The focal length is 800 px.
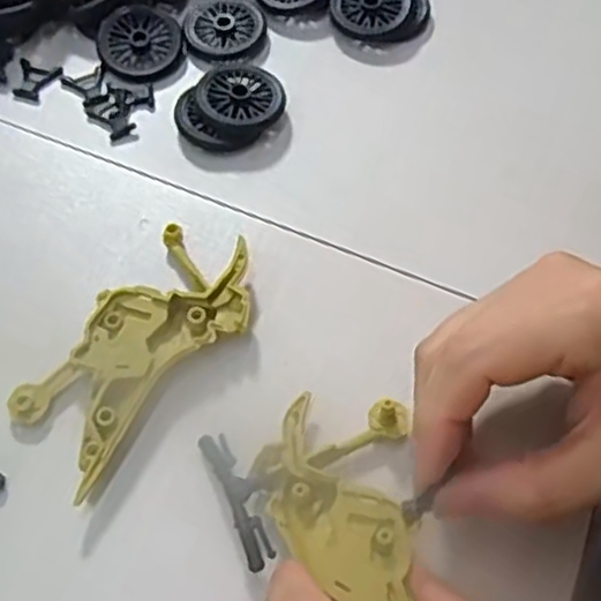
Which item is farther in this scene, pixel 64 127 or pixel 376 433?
pixel 64 127

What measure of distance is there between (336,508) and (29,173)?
0.189 m

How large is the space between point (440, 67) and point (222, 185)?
0.119m

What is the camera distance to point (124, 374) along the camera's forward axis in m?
0.276

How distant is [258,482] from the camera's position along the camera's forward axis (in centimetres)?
26.0

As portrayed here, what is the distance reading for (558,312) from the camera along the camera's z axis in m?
0.225

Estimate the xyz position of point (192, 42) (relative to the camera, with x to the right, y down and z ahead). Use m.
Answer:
(-0.050, -0.119, 0.360)

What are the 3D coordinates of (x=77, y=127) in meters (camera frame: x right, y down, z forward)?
(-0.097, -0.075, 0.340)

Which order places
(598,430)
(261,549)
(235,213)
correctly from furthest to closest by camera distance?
(235,213) > (261,549) > (598,430)

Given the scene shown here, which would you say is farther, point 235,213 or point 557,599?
point 235,213

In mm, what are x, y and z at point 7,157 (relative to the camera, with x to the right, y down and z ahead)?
(-125, -61, 333)

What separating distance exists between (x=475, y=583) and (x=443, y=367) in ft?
0.285

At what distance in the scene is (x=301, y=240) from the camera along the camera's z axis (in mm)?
317

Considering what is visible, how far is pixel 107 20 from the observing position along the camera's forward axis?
35.7cm

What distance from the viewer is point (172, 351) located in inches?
11.02

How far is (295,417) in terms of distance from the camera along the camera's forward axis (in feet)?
0.897

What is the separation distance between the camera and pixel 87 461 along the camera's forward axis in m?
0.263

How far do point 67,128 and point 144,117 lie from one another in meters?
0.034

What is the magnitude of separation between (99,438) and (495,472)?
12.7cm

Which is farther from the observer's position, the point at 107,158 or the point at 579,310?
the point at 107,158

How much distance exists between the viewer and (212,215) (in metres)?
0.322

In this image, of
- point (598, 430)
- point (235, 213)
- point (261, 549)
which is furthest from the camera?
point (235, 213)

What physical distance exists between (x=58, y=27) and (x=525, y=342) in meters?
0.271
